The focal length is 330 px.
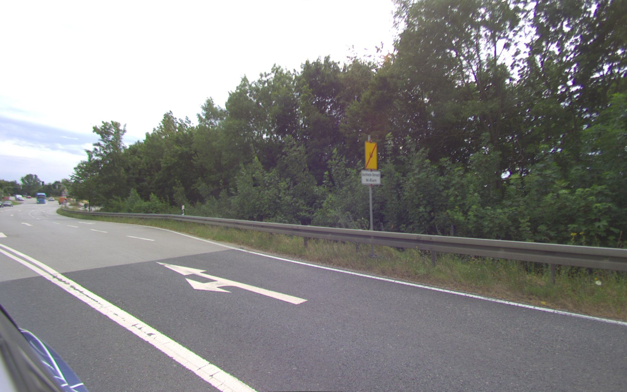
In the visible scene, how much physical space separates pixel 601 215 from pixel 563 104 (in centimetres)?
689

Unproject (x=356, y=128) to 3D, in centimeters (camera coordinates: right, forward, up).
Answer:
(245, 1655, 325)

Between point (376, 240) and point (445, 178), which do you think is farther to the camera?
point (445, 178)

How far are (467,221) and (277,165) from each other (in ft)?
51.5

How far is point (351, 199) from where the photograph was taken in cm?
1092

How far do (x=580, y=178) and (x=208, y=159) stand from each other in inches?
1016

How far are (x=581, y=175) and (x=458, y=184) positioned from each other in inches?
99.9

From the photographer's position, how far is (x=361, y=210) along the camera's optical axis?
10.4 metres

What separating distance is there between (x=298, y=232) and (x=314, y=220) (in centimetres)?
262

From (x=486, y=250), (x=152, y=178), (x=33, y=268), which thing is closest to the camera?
(x=486, y=250)

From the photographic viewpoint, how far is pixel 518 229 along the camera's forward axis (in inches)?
281

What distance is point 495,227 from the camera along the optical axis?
24.0 feet

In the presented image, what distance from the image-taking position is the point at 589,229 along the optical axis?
6331 mm

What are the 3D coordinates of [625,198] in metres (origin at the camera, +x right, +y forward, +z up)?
(6.28, 6.46, -0.07)

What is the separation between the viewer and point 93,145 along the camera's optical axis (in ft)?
121

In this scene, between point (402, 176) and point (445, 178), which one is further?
point (402, 176)

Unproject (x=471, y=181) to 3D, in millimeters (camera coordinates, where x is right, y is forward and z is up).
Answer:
(4081, 8180, 316)

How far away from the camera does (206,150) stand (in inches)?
1089

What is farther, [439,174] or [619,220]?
[439,174]

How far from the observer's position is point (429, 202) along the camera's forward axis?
29.4 ft

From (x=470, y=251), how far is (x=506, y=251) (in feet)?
1.83

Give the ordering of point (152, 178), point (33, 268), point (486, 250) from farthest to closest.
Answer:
point (152, 178), point (33, 268), point (486, 250)

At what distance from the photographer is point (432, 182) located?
8908 mm
